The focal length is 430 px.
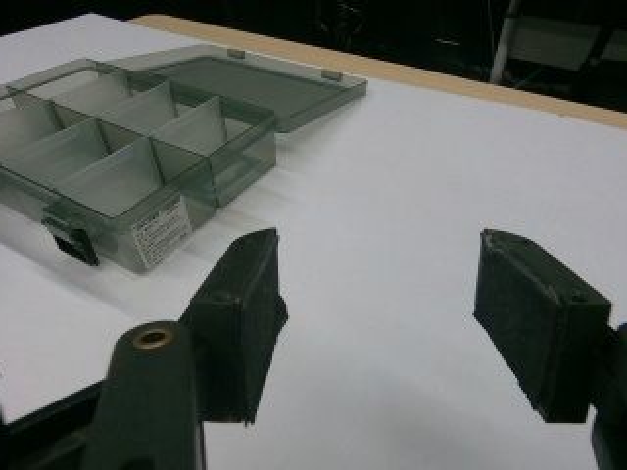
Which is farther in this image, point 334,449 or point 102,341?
point 102,341

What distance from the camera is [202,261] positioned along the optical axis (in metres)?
0.241

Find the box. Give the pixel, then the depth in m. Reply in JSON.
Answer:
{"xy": [96, 147], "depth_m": 0.290}

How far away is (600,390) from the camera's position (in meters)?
0.065

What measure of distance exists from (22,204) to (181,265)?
105mm

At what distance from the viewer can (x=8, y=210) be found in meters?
0.281

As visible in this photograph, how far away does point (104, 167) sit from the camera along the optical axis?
24.5 cm

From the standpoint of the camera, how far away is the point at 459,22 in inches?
64.55

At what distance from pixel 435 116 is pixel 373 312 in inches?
8.50

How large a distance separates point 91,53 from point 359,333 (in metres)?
0.457

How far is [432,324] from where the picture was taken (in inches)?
8.03

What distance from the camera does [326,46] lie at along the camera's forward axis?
1.727m

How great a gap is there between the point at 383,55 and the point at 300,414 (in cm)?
194.7

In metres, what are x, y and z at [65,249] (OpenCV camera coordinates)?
(-0.132, 0.008, 0.237)

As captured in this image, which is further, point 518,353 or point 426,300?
point 426,300

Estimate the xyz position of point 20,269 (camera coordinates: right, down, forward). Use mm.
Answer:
(-159, 19, 243)

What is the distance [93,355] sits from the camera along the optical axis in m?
0.200
